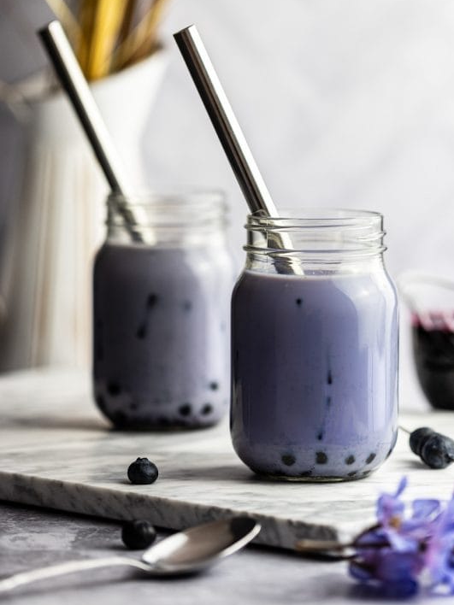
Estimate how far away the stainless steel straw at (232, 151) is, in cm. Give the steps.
Endpoints: (182, 29), (290, 273)
Actual span ≈ 12.7 cm
Apparent span = √((290 − 182)² + (273 − 29)²) = 267 px
Focal length ≈ 2200 px
Distance = focal length × actual span / apparent span = 2200 × 12.7 / 267 = 104.6 cm
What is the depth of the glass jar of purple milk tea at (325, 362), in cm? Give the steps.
Endpoints: (318, 211), (313, 481)
Actual span ≈ 12.3 cm
Apparent span = √((318 − 313)² + (481 − 211)²) = 270 px
Distance = focal length × actual span / apparent span = 2200 × 12.3 / 270 = 100.2 cm
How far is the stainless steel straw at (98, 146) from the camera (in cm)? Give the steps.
Endpoints: (46, 24), (146, 244)
Actual span ≈ 12.6 cm
Apparent span = √((146 − 46)² + (244 − 24)²) = 242 px
Distance = focal length × actual span / apparent span = 2200 × 12.6 / 242 = 114.5 cm
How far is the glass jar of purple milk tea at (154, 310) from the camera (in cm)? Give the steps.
Endpoints: (162, 194), (162, 430)
Actual span ≈ 12.3 cm
Apparent span = 430 − 194 = 236 px
Distance = focal length × actual span / apparent span = 2200 × 12.3 / 236 = 114.7 cm
